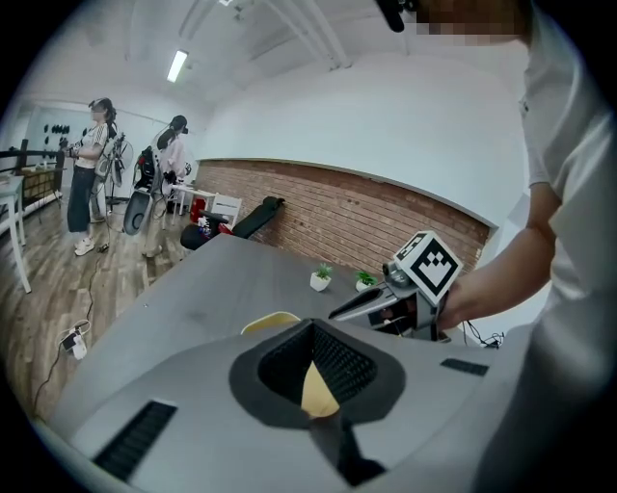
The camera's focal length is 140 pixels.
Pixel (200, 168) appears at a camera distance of 318 centimeters.
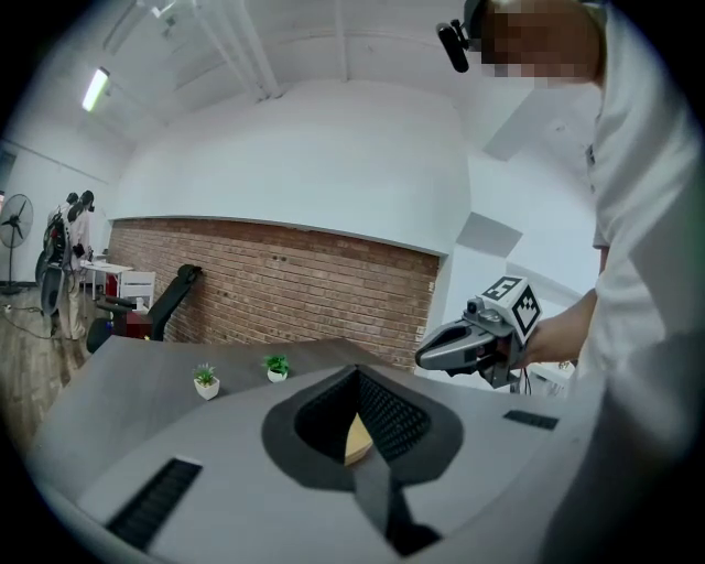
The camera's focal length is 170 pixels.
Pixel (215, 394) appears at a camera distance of 32 centimeters.
